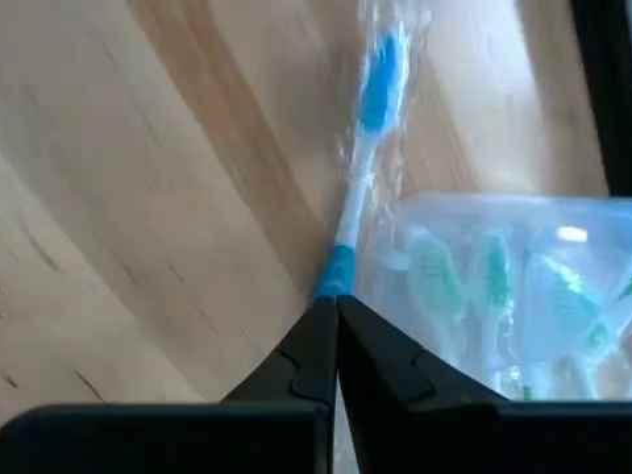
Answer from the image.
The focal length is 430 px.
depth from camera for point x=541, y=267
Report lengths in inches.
About 5.8 in
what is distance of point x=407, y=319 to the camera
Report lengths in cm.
About 13.7 cm
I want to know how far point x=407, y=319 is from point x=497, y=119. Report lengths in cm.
About 7.8 cm
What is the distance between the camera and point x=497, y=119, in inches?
About 6.0 in
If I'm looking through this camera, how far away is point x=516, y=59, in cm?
About 15.1 cm
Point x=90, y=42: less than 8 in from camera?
Yep
